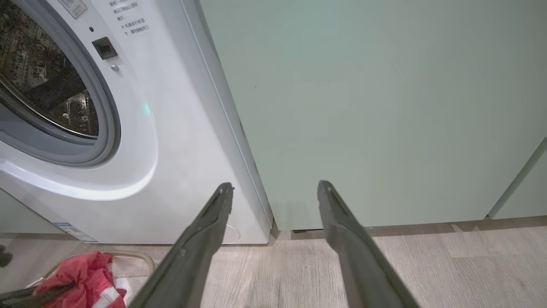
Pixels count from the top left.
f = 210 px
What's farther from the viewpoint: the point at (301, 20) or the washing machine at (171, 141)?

washing machine at (171, 141)

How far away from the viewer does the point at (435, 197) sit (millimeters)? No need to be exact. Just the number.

350

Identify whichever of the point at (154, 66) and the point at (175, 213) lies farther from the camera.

point at (175, 213)

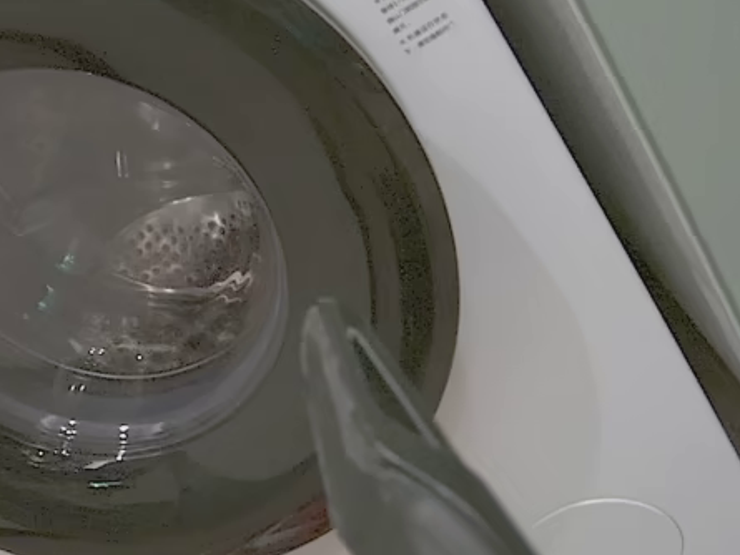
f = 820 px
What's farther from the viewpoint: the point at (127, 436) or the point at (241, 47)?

point at (127, 436)

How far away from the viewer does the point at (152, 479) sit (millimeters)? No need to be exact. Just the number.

588

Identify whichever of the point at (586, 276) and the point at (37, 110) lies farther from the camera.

point at (586, 276)

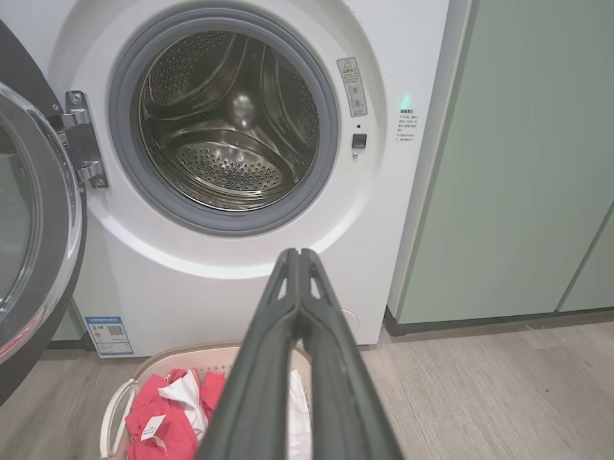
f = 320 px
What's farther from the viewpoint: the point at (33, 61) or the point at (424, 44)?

point at (424, 44)

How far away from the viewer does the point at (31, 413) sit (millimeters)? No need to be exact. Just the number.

592

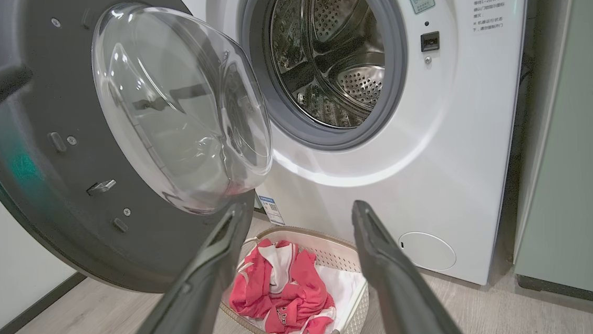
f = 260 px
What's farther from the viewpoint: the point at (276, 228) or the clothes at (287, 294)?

point at (276, 228)

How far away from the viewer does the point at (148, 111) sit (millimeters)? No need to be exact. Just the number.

258

